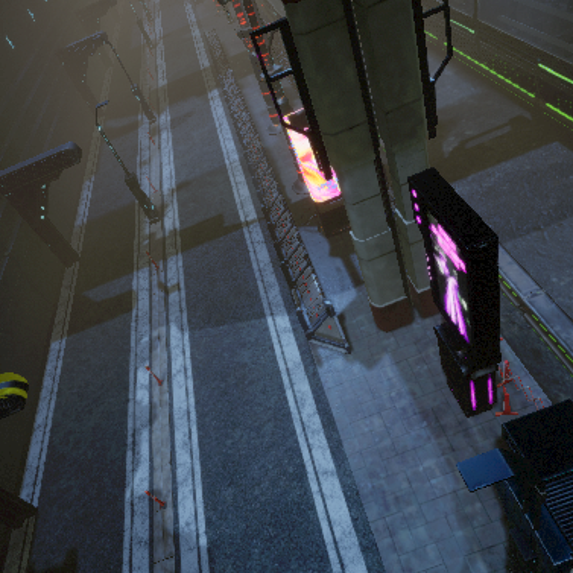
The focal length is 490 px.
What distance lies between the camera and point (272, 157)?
23.8 meters

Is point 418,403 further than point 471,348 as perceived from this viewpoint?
Yes

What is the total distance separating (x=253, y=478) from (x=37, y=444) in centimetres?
782

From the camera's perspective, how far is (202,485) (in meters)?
12.8

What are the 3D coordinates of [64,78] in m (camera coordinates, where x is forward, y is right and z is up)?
(32.71, -14.83, 13.93)

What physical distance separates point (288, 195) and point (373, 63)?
1186cm

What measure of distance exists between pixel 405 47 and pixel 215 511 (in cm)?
1131

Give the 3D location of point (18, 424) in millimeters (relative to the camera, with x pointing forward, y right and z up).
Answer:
(15877, -8722, -4510)

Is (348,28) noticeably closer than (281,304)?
Yes

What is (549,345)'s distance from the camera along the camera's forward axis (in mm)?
13452

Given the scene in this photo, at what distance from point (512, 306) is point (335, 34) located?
10.0 meters

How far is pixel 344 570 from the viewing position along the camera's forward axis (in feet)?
34.0

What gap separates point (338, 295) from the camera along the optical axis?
52.6ft

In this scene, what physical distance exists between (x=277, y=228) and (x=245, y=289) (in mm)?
3035

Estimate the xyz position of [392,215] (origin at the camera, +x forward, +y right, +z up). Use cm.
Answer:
(1224, 268, 180)

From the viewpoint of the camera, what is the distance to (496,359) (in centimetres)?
944

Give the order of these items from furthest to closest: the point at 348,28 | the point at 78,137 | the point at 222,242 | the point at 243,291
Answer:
1. the point at 78,137
2. the point at 222,242
3. the point at 243,291
4. the point at 348,28

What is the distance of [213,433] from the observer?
13.8 m

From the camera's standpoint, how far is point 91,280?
21295 mm

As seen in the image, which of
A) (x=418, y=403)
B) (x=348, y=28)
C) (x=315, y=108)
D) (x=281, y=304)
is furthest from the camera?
(x=281, y=304)

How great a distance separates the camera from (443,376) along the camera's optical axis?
42.0 ft

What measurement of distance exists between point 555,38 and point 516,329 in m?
11.4

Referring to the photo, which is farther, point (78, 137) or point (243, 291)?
point (78, 137)
